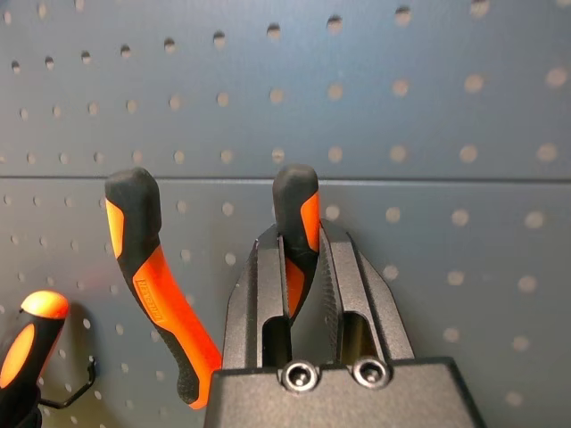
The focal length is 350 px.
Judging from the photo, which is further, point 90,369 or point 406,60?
point 90,369

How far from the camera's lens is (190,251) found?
172 millimetres

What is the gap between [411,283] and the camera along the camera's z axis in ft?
0.462

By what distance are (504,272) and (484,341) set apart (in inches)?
1.17

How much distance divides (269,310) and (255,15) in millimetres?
116

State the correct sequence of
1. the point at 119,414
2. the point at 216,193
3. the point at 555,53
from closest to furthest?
1. the point at 555,53
2. the point at 216,193
3. the point at 119,414

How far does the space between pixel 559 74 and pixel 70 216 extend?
0.739 feet

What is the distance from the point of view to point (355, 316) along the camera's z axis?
83 millimetres

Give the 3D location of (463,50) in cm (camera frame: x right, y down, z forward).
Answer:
(6.2, -5.6, 11.9)

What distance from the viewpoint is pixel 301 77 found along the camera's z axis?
0.138 metres

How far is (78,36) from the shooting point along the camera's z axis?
6.55 inches

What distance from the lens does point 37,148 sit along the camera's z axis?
0.189 meters

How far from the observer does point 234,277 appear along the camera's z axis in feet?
0.553

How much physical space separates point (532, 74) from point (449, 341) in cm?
10.2

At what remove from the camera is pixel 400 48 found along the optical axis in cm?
12.5

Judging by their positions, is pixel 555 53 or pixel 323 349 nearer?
pixel 555 53

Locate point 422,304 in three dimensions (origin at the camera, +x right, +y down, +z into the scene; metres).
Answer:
(0.057, 0.036, 0.141)
